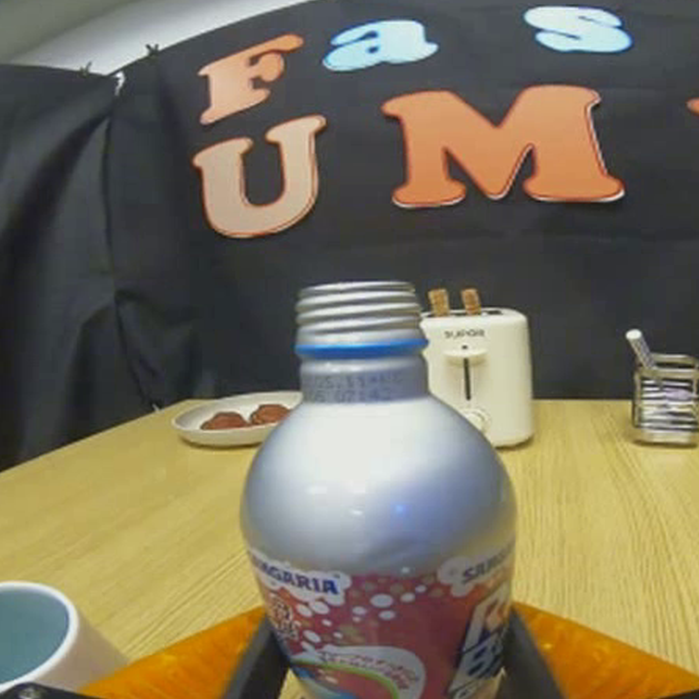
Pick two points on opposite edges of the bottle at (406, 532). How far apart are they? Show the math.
Real size ≈ 6.3 cm
Edges: (243, 532), (514, 532)
Size in the image = 514 - 243 = 271 px
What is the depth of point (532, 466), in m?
0.49
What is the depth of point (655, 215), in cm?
66.6
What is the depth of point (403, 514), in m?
0.10
